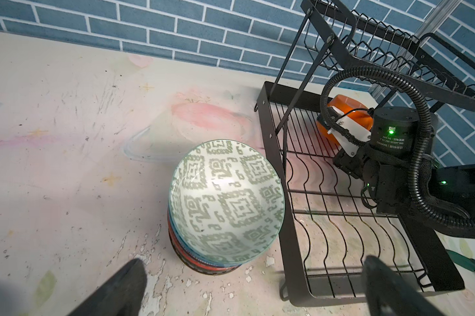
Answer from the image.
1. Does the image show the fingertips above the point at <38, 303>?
yes
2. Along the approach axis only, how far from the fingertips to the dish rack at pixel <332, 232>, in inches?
~8.9 inches
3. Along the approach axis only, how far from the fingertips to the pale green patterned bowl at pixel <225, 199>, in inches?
~6.0 inches
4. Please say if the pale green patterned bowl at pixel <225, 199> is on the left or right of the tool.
left
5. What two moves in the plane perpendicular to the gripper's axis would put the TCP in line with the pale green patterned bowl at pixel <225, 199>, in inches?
left by 1.1 inches, down by 3.8 inches
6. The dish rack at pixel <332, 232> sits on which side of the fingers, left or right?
right
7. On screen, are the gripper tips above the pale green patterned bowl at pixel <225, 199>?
no
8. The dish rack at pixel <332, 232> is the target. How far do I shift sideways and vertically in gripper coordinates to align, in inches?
right by 6.0 inches, down by 9.3 inches
